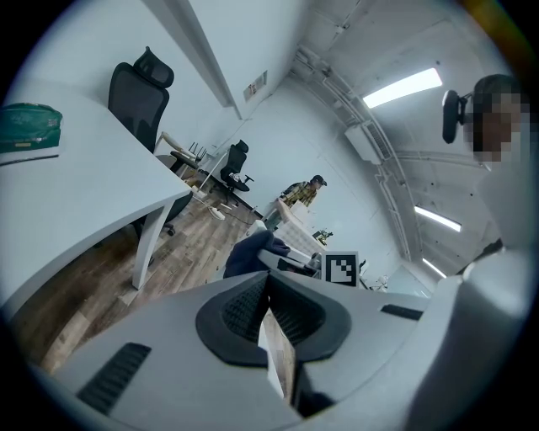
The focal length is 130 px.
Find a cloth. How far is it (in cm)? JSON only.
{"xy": [248, 253], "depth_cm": 24.5}
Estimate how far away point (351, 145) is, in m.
2.568
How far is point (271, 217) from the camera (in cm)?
223.9
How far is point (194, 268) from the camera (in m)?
0.923
